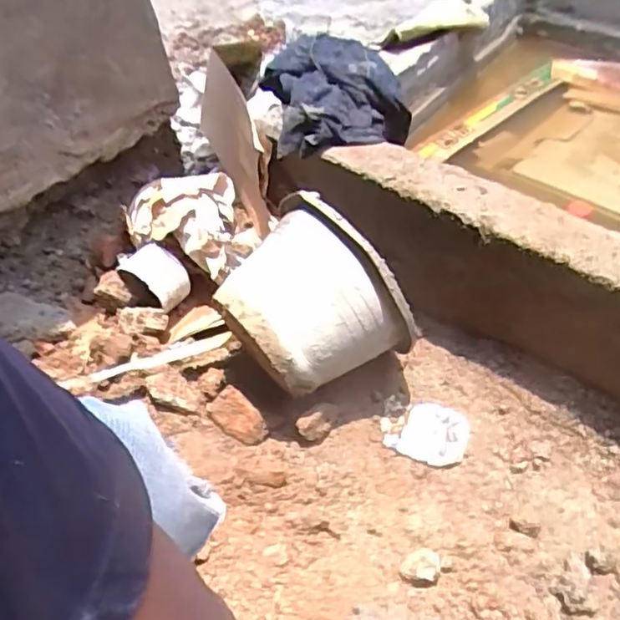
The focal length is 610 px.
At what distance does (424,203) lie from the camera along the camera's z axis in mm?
704

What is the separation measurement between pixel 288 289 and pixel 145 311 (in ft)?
0.768

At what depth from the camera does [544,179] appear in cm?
92.7

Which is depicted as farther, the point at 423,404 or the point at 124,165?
the point at 124,165

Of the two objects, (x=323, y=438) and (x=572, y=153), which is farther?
(x=572, y=153)

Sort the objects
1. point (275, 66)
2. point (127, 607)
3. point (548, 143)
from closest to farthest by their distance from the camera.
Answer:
point (127, 607) → point (275, 66) → point (548, 143)

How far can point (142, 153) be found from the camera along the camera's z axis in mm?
937

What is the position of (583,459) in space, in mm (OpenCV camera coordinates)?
(306, 168, 687)

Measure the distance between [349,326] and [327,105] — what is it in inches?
11.87

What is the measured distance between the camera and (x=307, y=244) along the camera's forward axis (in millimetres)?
678

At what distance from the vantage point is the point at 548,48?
114.4 centimetres

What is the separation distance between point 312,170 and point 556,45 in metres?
0.642

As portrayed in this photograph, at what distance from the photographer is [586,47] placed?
112.8 centimetres

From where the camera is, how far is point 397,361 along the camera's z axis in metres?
0.755

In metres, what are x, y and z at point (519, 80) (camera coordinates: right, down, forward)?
(0.386, -0.423, 1.134)

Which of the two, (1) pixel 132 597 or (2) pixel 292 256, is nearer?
(1) pixel 132 597

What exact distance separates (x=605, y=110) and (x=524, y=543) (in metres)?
0.788

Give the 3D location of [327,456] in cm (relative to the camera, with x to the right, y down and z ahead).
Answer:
(2.1, 16.9, 70.8)

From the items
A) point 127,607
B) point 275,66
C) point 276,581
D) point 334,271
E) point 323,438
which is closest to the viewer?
point 127,607

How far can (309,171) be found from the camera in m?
0.805

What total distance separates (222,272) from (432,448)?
1.079 feet

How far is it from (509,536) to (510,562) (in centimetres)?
2.9

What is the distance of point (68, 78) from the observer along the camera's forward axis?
0.783 meters
